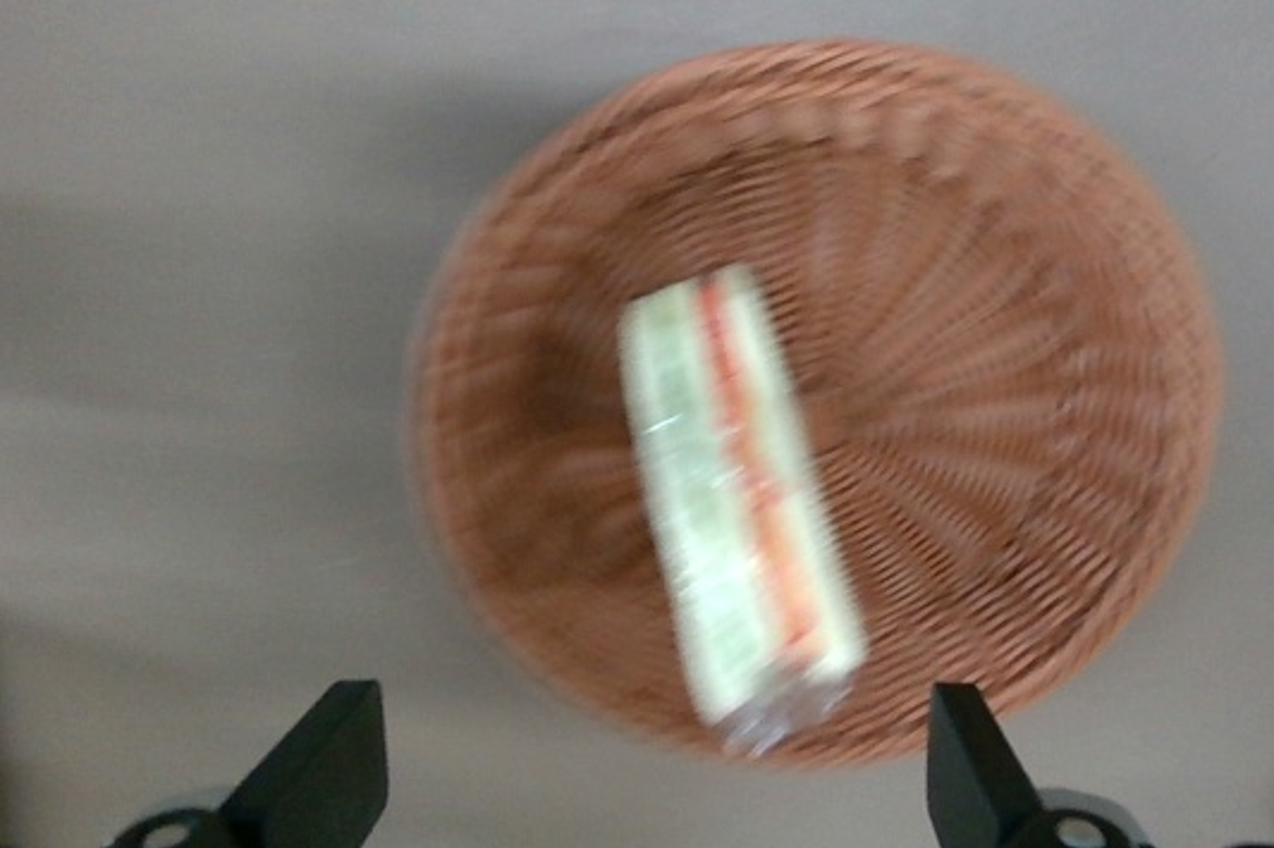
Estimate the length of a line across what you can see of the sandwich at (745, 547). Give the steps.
Actual span ≈ 15.8 cm
Opposite edges: (671, 288), (797, 729)
Span in the image = √((797 − 671)² + (729 − 288)²) = 459 px
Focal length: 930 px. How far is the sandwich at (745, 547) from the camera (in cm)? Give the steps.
Depth = focal length × actual span ÷ span in the image = 930 × 15.8 ÷ 459 = 32.0 cm
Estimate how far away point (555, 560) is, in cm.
38.9
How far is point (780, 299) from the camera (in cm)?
36.1
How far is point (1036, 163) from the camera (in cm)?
31.2
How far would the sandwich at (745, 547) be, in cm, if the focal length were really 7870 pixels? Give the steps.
Depth = focal length × actual span ÷ span in the image = 7870 × 15.8 ÷ 459 = 270.9 cm
